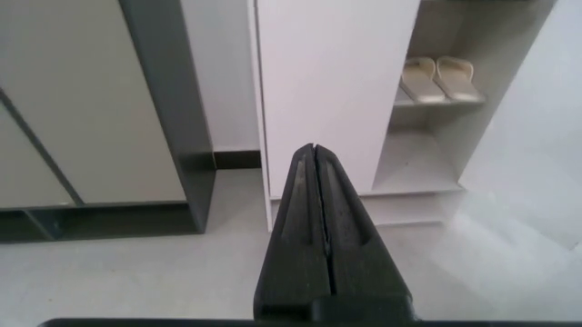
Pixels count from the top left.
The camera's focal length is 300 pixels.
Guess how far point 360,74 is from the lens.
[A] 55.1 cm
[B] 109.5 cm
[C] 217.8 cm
[A]
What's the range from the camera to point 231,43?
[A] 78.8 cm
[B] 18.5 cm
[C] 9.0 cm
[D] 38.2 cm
[A]
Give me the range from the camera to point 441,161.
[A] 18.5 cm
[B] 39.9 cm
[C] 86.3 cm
[C]
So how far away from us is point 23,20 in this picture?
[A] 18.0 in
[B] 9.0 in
[A]
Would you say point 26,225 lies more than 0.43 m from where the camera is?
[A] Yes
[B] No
[A]
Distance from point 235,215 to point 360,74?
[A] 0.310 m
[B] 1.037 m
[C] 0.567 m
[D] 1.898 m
[C]
